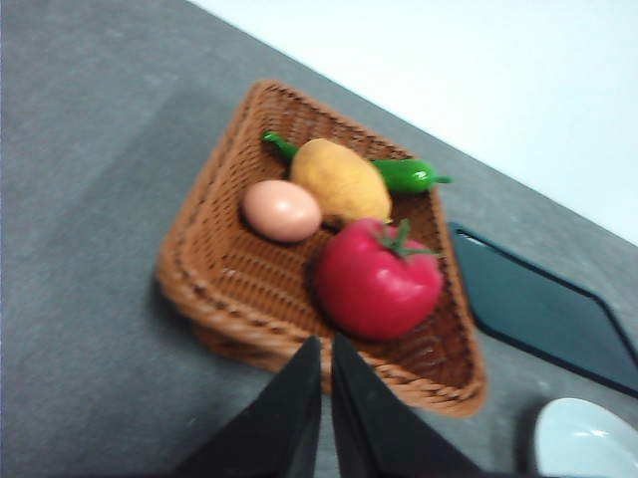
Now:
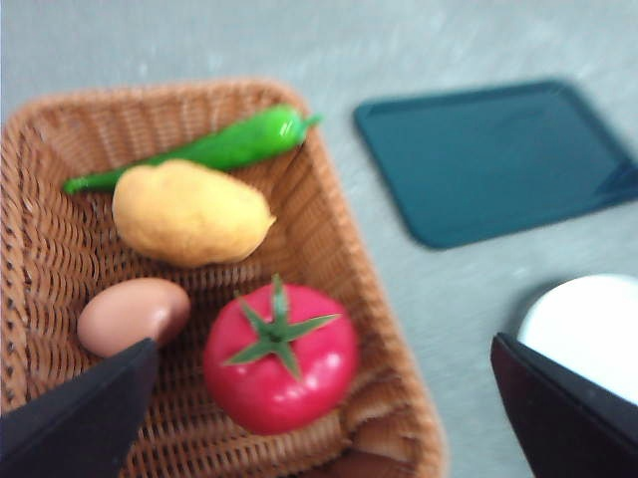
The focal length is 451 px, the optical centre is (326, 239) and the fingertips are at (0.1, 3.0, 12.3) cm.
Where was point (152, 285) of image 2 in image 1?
[305, 195]
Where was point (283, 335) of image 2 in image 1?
[400, 248]
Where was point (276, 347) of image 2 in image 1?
[394, 248]
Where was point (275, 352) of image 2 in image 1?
[393, 250]
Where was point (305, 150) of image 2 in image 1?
[427, 196]
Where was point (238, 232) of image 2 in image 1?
[373, 203]
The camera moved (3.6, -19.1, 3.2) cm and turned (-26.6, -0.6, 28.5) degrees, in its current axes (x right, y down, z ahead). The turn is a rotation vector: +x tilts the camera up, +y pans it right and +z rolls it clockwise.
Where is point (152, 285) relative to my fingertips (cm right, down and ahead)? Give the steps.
Match in image 1: (305, 195)
Lens distortion: small
With the camera's turn undone = (305, 195) rotated by (26.6, 0.6, -28.5) degrees = (228, -16)
Shift in y = -16 - 285 = -301 px
Pixels from centre = -16 - 239 = -255 px
Depth = (focal length · move down - pixels from centre · move ahead) / shift = (451 · (-19.1) - (-255) · 3.2) / (-301) = (-8614.1 - (-816)) / (-301) = -7798.1 / (-301) = 25.9 cm
Right of the camera = (x - centre x) · depth / focal length = (152 - 326) · 25.9 / 451 = -10.0 cm
Down from the camera = (y - centre y) · depth / focal length = (285 - 239) · 25.9 / 451 = 2.6 cm
Offset = (right, down, depth) - fingertips = (-10.0, 2.6, 25.9) - (0.1, 3.0, 12.3) = (-10.1, -0.4, 13.6) cm
Would the fingertips close on that exact spot? no
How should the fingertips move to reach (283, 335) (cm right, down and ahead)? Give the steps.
Match in image 1: (400, 248)
Lens distortion: small
With the camera's turn undone = (400, 248) rotated by (26.6, 0.6, -28.5) degrees = (353, -11)
Shift in y = -11 - 335 = -346 px
Pixels from centre = -11 - 239 = -250 px
Depth = (focal length · move down - pixels from centre · move ahead) / shift = (451 · (-19.1) - (-250) · 3.2) / (-346) = (-8614.1 - (-800)) / (-346) = -7814.1 / (-346) = 22.6 cm
Right of the camera = (x - centre x) · depth / focal length = (283 - 326) · 22.6 / 451 = -2.2 cm
Down from the camera = (y - centre y) · depth / focal length = (335 - 239) · 22.6 / 451 = 4.8 cm
Offset = (right, down, depth) - fingertips = (-2.2, 4.8, 22.6) - (0.1, 3.0, 12.3) = (-2.3, 1.8, 10.3) cm
Would the fingertips close on that exact spot? no
